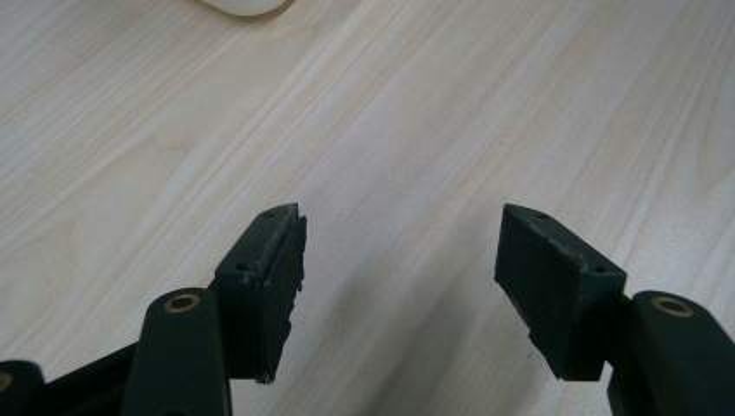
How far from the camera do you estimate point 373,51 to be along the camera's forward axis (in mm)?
167

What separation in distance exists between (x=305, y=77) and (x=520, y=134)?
93 millimetres

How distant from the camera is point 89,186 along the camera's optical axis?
0.503 feet

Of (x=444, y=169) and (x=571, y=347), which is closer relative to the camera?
(x=571, y=347)

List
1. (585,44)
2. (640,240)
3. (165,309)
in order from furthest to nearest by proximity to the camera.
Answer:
1. (585,44)
2. (640,240)
3. (165,309)

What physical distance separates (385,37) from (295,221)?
0.367ft

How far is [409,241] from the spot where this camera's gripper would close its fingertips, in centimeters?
2.1

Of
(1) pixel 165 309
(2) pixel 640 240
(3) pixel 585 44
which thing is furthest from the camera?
(3) pixel 585 44

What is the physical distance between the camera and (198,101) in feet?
0.54

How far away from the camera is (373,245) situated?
0.13 meters

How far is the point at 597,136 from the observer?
14.2cm

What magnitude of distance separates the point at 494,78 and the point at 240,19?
12.3 cm

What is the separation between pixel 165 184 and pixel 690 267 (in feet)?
0.63

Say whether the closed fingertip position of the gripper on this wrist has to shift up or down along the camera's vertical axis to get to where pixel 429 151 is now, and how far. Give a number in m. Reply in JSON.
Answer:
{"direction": "up", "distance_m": 0.029}

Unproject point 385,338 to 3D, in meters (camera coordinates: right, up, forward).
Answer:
(0.006, -0.042, 0.122)

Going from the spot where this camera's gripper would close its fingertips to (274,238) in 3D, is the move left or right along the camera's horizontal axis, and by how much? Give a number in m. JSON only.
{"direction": "left", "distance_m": 0.030}

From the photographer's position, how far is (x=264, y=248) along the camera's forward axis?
76 mm

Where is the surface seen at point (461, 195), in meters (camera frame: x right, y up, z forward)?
(0.035, 0.005, 0.138)

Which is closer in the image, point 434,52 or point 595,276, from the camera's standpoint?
point 595,276

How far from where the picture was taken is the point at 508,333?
0.392 feet

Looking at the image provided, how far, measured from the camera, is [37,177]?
0.16m

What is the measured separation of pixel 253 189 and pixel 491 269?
9.2 cm

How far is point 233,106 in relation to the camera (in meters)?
0.16

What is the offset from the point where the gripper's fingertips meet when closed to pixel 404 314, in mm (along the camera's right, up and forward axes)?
(3, -28, 11)

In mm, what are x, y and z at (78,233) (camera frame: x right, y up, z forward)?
(-113, -10, 146)

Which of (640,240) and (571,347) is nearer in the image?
(571,347)

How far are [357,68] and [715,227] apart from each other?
0.472ft
